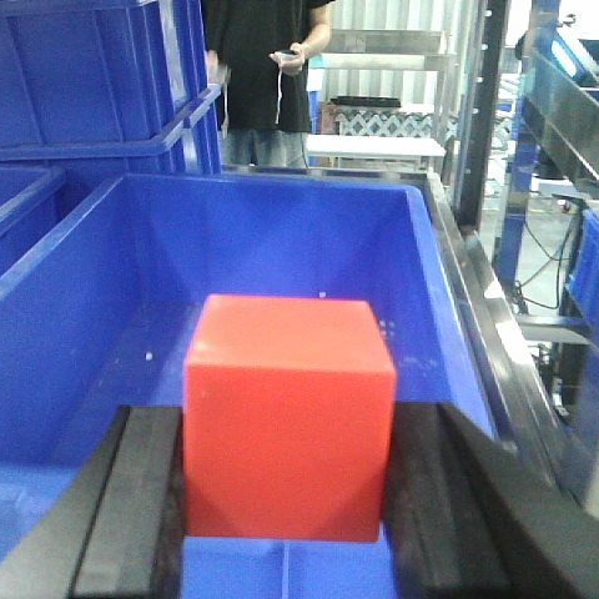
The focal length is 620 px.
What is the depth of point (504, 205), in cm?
107.2
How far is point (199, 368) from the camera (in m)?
0.10
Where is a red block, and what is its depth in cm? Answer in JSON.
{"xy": [291, 377], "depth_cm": 9.9}
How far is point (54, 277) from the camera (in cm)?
53.8
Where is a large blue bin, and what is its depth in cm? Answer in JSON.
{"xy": [80, 333], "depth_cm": 59.6}
